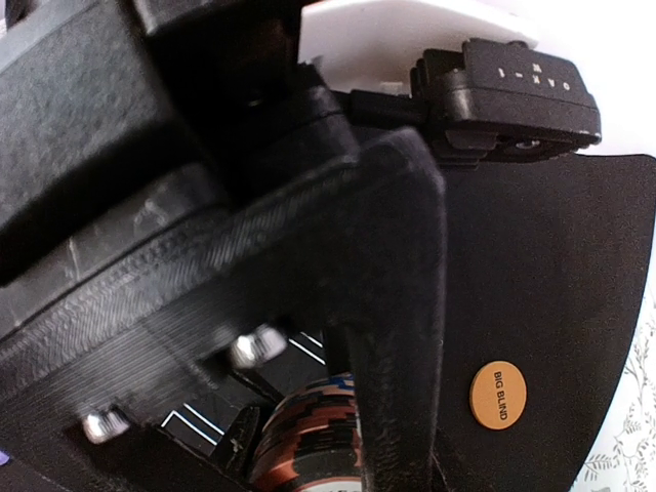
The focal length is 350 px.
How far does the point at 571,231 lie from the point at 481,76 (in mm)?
281

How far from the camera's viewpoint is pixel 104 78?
21 millimetres

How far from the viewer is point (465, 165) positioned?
96mm

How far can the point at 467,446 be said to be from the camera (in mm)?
188

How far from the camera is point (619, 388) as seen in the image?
0.220 meters

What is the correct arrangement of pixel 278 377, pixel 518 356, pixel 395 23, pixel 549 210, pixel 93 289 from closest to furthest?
1. pixel 93 289
2. pixel 395 23
3. pixel 278 377
4. pixel 518 356
5. pixel 549 210

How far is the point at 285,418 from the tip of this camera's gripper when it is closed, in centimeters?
2.3

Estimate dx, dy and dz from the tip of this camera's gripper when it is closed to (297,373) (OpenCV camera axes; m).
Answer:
(-0.020, 0.023, 0.100)

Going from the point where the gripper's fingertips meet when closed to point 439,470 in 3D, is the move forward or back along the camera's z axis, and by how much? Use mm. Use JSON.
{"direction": "back", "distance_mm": 35}

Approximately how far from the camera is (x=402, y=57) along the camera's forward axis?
0.074 m

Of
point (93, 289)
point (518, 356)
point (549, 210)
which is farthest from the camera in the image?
point (549, 210)

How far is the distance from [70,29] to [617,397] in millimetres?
380

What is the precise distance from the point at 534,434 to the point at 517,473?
0.102 ft

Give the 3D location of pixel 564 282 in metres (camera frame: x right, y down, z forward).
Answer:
(0.198, 0.033, 0.248)

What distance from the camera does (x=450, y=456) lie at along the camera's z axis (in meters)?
0.062

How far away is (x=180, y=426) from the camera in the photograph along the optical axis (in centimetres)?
16.8

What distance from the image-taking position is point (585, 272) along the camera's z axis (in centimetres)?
24.7

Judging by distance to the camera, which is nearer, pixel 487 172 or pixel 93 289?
pixel 93 289

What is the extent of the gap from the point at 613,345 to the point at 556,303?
0.067 meters

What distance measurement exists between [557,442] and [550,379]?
0.163 ft

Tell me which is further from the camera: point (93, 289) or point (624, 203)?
point (624, 203)

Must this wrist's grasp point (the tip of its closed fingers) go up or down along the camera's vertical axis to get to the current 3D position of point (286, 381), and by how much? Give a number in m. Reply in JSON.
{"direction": "down", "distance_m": 0.027}

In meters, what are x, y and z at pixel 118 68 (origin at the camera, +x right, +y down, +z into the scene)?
(-0.016, -0.014, 0.021)

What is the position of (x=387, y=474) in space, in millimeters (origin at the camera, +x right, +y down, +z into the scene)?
(8, 33, 42)

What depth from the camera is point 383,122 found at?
0.254 feet

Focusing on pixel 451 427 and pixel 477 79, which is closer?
pixel 477 79
